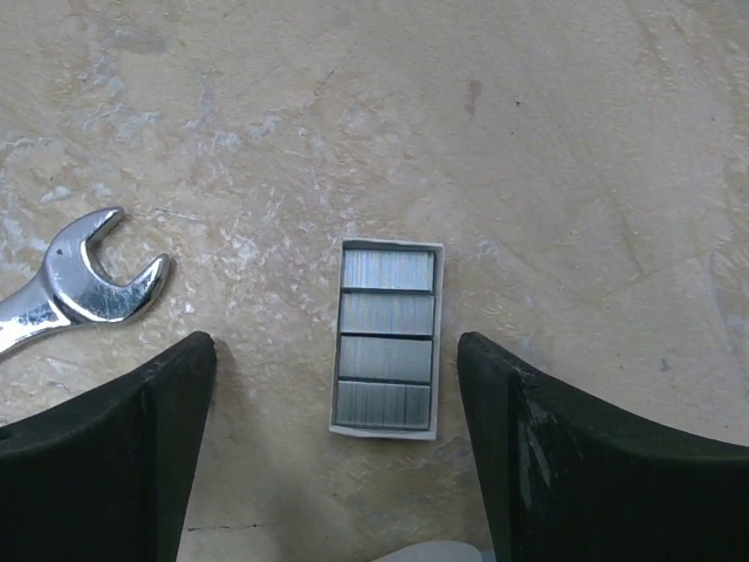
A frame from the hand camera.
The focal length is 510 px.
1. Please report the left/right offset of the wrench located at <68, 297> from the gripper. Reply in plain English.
Something like 3.2 inches to the left.
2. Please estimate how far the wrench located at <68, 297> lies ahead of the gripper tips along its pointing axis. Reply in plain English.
0.4 inches more.
